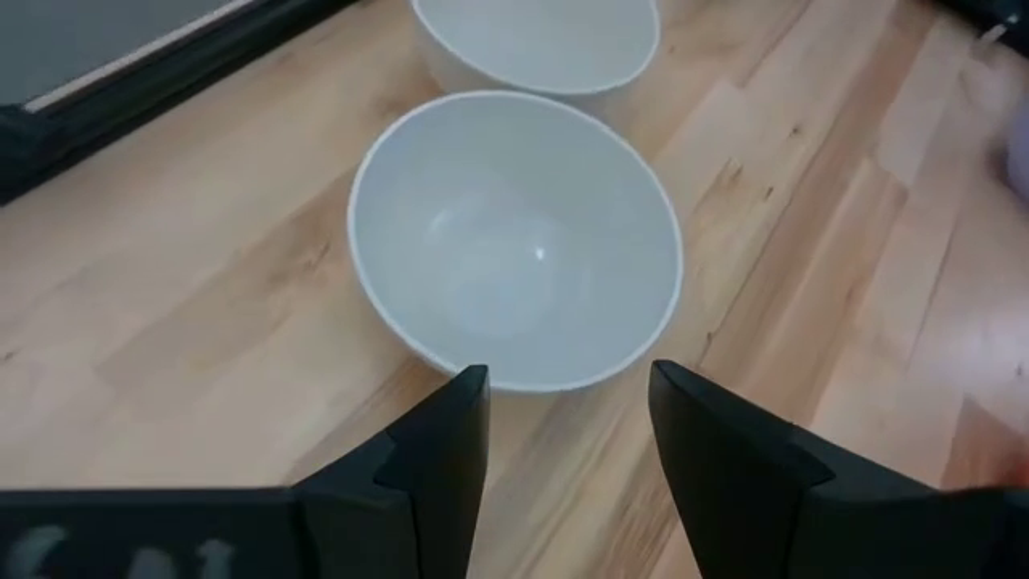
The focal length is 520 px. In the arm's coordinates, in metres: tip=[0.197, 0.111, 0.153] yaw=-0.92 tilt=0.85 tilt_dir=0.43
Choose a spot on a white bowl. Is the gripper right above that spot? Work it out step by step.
White bowl: at (512, 225)
Going straight down, the gripper lands at: (460, 485)
Gap right in the picture ≈ 0.018 m
Gap up in the picture ≈ 0.134 m
Picture right, in the arm's axes = (cos(yaw), sin(yaw)) = (cos(-0.92), sin(-0.92)) = (0.606, -0.796)
Picture up, in the arm's axes = (-sin(yaw), cos(yaw)) = (0.796, 0.606)
Move = gap right × picture right + gap up × picture up = 0.018 × (0.606, -0.796) + 0.134 × (0.796, 0.606) = (0.118, 0.067) m
Target = tip + move = (0.197, 0.111) + (0.118, 0.067) = (0.315, 0.178) m
Distance to move = √(0.118² + 0.067²) = 0.136 m
Lined up (within 0.02 m)? 0.136 ≥ 0.02, so no
